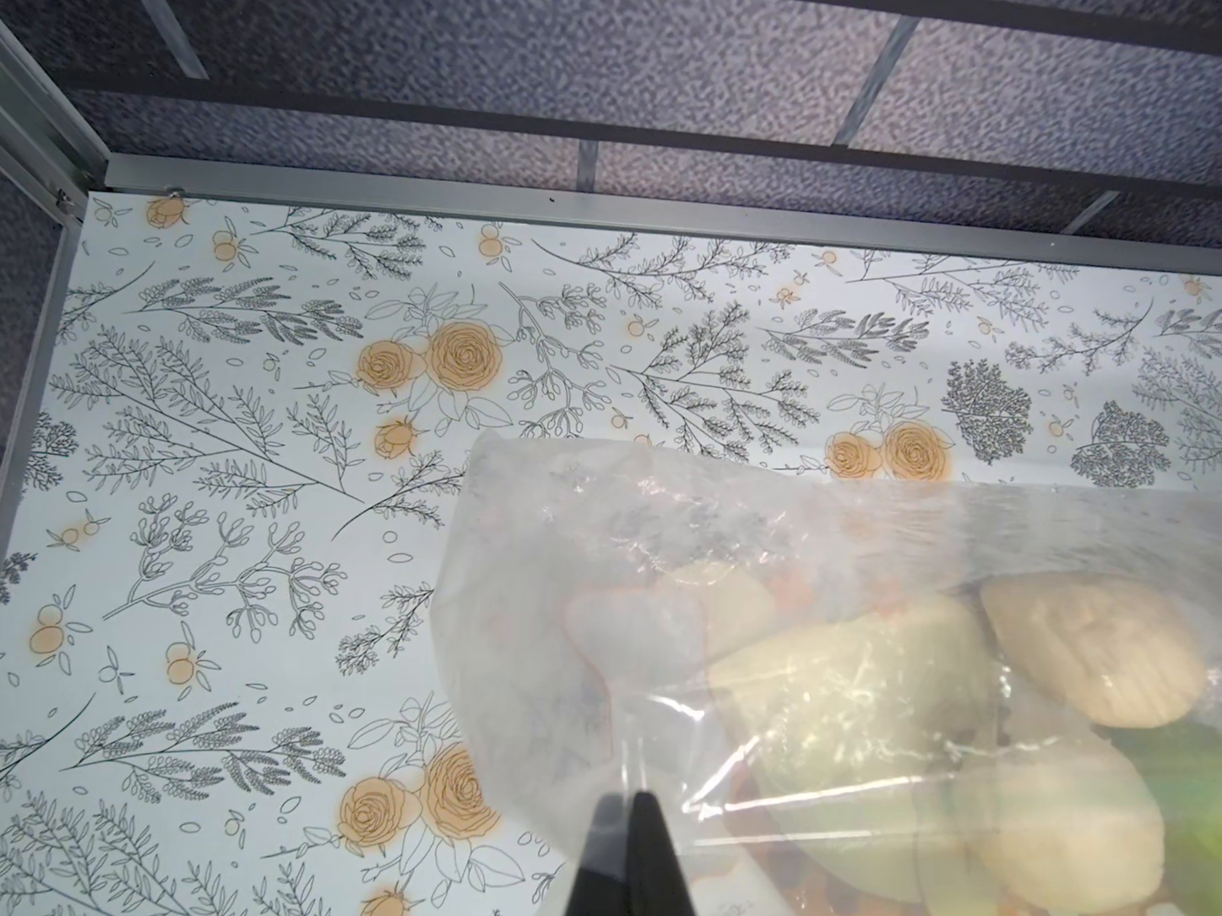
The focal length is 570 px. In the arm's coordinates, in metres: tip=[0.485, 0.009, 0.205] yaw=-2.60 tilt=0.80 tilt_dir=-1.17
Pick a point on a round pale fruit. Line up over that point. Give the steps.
Round pale fruit: at (1096, 636)
Going straight down, the gripper lands at: (565, 741)
Error right in the picture ≈ 0.216 m
Error up in the picture ≈ 0.039 m
Picture right, in the arm's axes = (cos(yaw), sin(yaw)) = (cos(-2.60), sin(-2.60)) = (-0.857, -0.516)
Picture up, in the arm's axes = (-sin(yaw), cos(yaw)) = (0.516, -0.857)
Move = error right * picture right + error up * picture up = 0.216 * (-0.857, -0.516) + 0.039 * (0.516, -0.857) = (-0.165, -0.145) m
Goal = tip + move = (0.485, 0.009) + (-0.165, -0.145) = (0.320, -0.136) m
Distance to move = sqrt((-0.165)^2 + (-0.145)^2) = 0.220 m
Lined up before moving (within 0.02 m)? 0.220 >= 0.02, so no
